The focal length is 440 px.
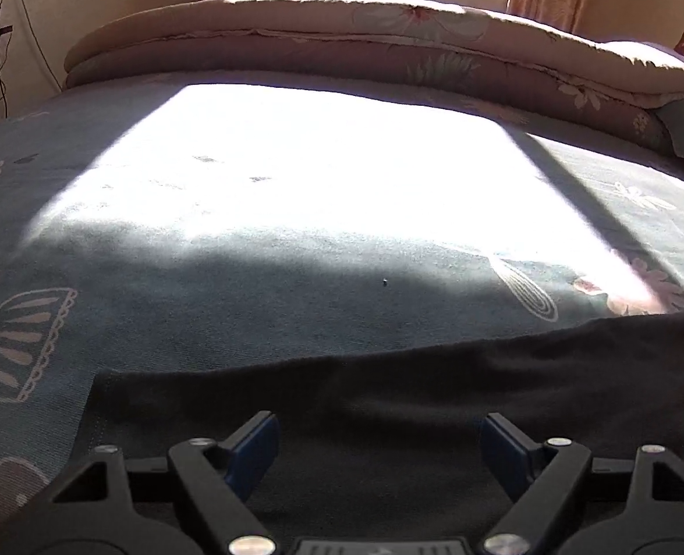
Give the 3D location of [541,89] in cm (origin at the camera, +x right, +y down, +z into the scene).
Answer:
(46.3, -46.3, 89.3)

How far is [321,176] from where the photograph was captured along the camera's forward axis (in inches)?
17.24

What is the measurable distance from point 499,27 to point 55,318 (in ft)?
3.366

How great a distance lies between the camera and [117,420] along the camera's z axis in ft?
0.590

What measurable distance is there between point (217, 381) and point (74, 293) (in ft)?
0.493

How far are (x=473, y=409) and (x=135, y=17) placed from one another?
1268mm

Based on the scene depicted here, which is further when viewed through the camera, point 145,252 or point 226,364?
point 145,252

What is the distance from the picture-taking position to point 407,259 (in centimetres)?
32.5

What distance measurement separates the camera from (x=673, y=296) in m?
0.326

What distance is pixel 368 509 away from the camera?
166 millimetres

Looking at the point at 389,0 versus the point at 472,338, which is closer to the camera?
the point at 472,338

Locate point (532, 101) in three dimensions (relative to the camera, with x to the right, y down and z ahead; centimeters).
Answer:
(44.0, -42.9, 90.1)

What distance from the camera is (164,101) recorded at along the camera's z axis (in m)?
0.689

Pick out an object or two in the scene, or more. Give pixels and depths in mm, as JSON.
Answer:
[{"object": "bed", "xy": [279, 274], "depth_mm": 299}, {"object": "folded quilt", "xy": [385, 36], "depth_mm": 908}, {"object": "dark garment", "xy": [500, 384], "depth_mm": 219}]

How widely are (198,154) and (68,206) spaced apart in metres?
0.165

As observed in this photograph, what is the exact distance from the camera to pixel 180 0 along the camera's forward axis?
203.4 cm

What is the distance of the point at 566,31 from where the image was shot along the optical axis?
193.0 cm

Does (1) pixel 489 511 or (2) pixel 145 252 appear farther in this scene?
(2) pixel 145 252
